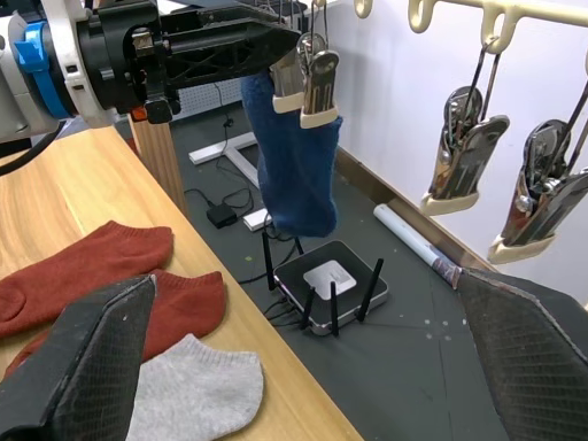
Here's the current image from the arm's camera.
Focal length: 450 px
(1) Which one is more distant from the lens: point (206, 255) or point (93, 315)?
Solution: point (206, 255)
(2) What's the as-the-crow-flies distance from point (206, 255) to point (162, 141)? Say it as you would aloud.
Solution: twenty-four centimetres
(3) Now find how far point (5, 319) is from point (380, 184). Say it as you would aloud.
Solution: one hundred sixteen centimetres
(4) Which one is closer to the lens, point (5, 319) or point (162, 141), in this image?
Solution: point (5, 319)
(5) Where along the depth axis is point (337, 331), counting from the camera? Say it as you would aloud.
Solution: one hundred seven centimetres
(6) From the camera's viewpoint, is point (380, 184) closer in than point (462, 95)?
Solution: nope
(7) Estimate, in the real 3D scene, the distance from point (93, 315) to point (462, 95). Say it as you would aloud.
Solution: eighteen centimetres
